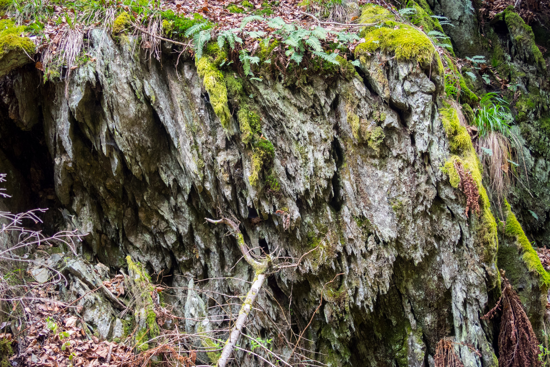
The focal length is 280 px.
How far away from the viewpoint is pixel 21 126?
15.8 ft

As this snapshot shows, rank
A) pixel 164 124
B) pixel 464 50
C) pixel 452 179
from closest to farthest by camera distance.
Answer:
pixel 452 179 < pixel 164 124 < pixel 464 50

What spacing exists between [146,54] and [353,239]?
436 cm

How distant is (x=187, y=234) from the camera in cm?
525

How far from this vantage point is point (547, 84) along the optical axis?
6.00 metres

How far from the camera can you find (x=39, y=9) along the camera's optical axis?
14.9ft

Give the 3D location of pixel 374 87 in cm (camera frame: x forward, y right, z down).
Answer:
(425, 150, -145)

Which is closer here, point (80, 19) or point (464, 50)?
point (80, 19)

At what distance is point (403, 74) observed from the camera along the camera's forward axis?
159 inches

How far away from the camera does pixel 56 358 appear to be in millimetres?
3344

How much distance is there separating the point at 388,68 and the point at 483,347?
4040mm

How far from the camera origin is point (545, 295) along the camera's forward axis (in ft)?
13.2

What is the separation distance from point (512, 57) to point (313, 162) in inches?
222

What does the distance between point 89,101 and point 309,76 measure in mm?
3494

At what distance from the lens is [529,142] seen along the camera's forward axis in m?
5.76

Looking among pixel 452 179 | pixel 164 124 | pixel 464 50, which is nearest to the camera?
pixel 452 179

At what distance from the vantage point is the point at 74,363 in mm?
3379

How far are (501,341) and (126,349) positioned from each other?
511cm

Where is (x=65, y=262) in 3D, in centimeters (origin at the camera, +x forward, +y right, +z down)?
(467, -347, 130)

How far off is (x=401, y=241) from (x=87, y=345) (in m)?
4.50

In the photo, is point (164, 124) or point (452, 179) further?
point (164, 124)

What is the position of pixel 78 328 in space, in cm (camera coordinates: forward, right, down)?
(385, -267, 197)
